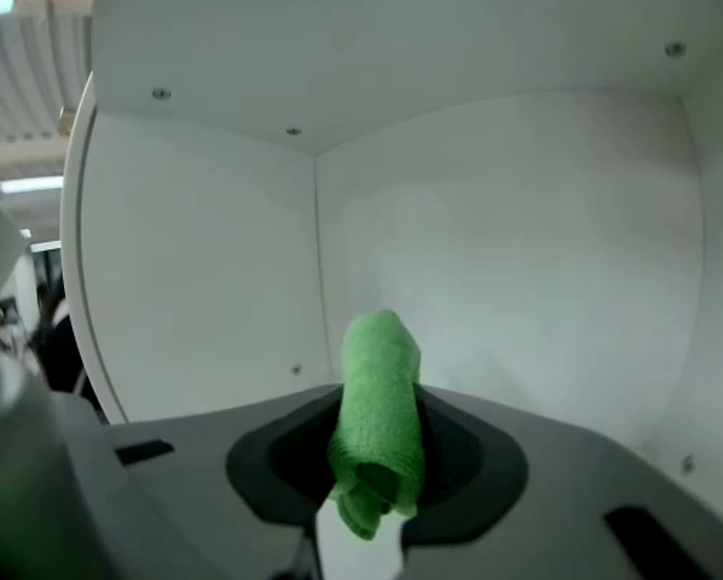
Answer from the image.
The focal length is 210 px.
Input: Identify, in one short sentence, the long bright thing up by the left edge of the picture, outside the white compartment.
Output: It is a ceiling light.
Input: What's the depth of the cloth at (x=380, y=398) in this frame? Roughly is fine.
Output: Depth: 8 cm.
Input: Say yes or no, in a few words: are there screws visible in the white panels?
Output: Yes, several are visible.
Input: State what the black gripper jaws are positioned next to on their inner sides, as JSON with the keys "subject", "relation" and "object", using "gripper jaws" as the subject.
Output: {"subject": "gripper jaws", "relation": "on either side of", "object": "rolled green cloth"}
